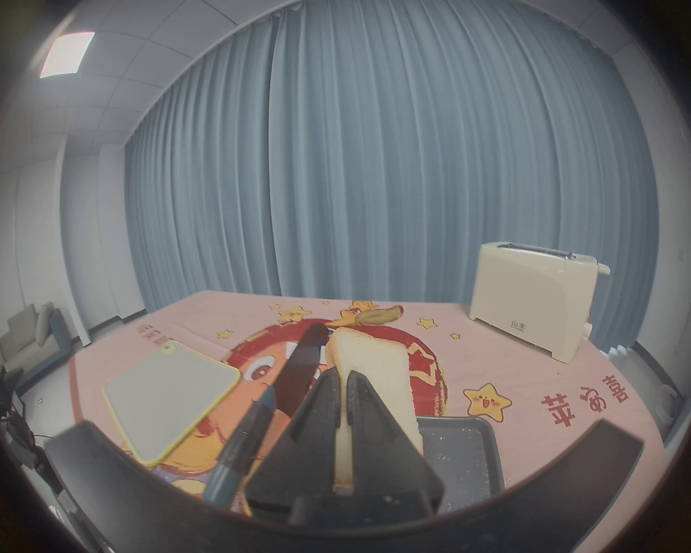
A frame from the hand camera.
What is the range offset of the spot at (x=278, y=344) behind the spot at (x=503, y=363), in m?
About 0.111 meters.
Find the distance between the spot at (x=304, y=229) and the camera. (in m)
About 0.998 meters.
please estimate depth for the spot at (x=456, y=226)
(in m)
About 0.805 meters.
